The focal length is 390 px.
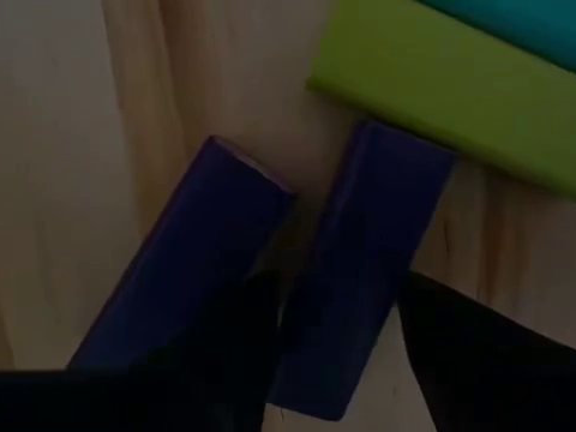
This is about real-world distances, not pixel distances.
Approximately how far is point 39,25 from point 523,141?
108mm

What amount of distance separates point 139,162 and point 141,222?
0.050 feet

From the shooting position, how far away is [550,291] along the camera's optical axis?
0.102 meters

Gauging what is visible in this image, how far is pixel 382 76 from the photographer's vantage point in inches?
2.97

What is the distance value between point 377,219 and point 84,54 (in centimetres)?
7.6

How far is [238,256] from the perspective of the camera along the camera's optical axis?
8.9 centimetres

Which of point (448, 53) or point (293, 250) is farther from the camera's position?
point (293, 250)

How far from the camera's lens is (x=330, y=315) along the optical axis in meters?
0.090

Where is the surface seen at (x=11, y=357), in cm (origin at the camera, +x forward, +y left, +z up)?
(11.0, 7.7, -4.0)

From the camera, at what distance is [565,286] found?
101 millimetres

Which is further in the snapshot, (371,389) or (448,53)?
(371,389)

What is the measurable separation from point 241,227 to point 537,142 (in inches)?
2.54

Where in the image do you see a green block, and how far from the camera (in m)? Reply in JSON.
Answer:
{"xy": [483, 102], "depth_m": 0.076}

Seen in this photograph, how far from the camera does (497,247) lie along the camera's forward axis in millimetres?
99

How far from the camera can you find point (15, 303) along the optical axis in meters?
0.106

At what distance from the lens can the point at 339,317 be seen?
0.295 ft

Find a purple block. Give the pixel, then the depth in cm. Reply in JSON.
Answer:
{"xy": [365, 264], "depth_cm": 8.7}

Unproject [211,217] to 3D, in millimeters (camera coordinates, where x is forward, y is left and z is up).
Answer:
(85, 16, 0)
